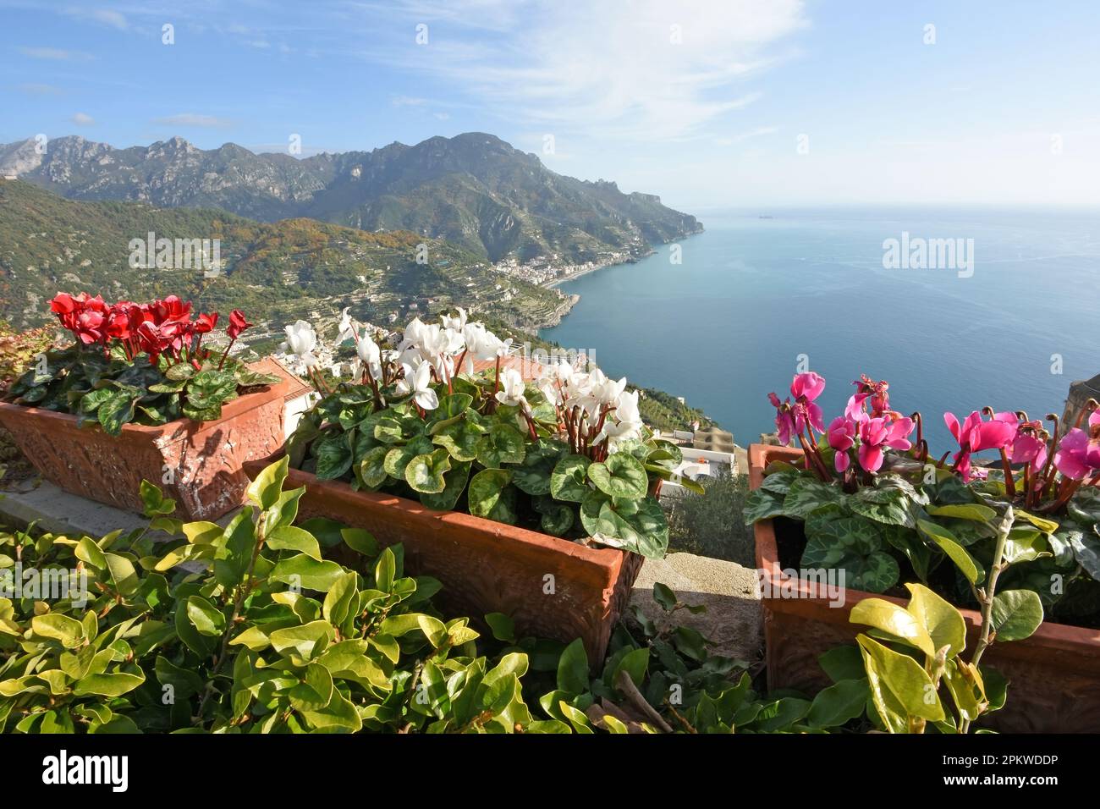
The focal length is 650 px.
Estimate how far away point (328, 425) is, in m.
1.026
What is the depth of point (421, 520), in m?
0.822
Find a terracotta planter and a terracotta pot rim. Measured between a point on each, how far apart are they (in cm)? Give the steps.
Terracotta planter: pixel (486, 561), depth ≈ 81.4 cm
Terracotta pot rim: pixel (452, 517), depth ≈ 80.9 cm
Difference in the image plane ≈ 7.0 cm
Depth difference = 81.4 - 80.9 = 0.5 cm
Distance = √(difference in the image plane² + depth difference²) = √(7.0² + 0.5²) = 7.0 cm
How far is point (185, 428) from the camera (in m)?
1.136
